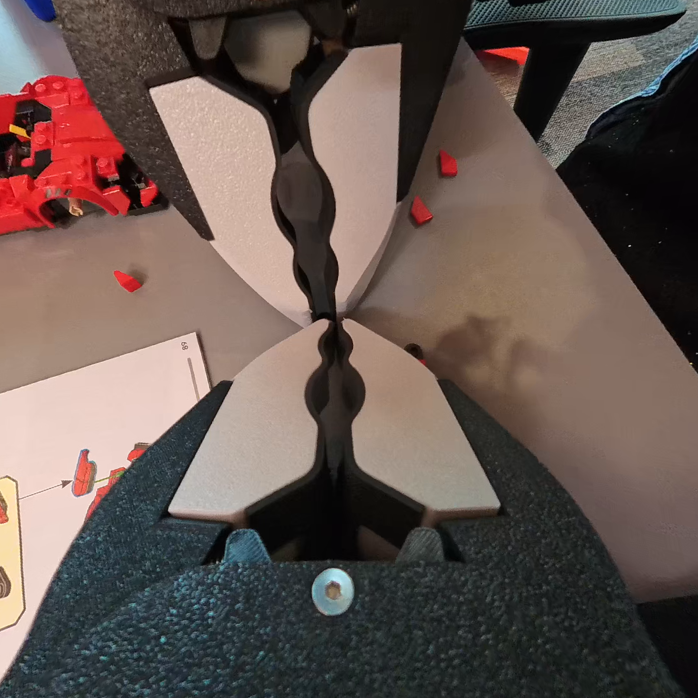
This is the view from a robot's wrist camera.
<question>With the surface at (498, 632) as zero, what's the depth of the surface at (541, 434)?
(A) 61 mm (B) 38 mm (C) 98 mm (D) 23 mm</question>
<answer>C</answer>
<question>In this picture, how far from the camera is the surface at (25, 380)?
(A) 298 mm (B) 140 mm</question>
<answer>B</answer>
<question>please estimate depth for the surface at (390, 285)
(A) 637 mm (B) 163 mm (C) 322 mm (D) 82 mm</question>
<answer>B</answer>
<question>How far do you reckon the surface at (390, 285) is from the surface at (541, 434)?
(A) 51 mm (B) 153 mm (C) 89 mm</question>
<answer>C</answer>
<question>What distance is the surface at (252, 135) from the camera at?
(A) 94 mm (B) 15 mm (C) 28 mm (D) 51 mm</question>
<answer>A</answer>
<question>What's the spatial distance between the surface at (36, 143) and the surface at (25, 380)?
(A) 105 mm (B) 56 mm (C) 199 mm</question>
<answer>A</answer>
